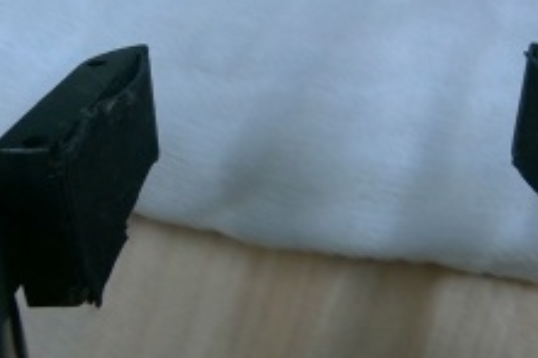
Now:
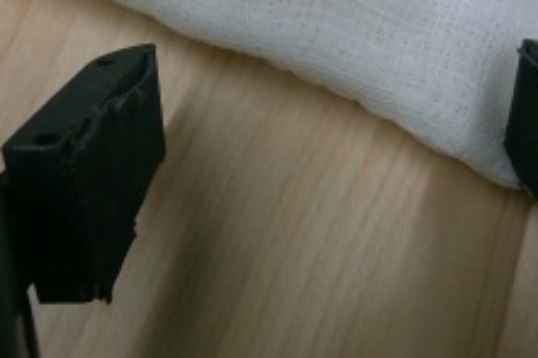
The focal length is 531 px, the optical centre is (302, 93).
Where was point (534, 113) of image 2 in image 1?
on the gripper
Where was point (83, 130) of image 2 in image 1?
on the gripper
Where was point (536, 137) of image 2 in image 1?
on the gripper
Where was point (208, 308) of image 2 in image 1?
out of view
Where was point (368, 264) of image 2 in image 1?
out of view
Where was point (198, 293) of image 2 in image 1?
out of view
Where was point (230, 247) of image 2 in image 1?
out of view
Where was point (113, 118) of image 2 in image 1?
on the gripper
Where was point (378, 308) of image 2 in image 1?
out of view
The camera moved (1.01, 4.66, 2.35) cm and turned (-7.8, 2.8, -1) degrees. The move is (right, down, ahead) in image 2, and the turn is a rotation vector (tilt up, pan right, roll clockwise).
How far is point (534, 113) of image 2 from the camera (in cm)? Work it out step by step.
Match in image 1: it moves with the camera, so can't triangulate
Depth ≈ 8.7 cm
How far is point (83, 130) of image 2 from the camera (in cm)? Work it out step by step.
Match in image 1: it moves with the camera, so can't triangulate
Depth ≈ 7.0 cm
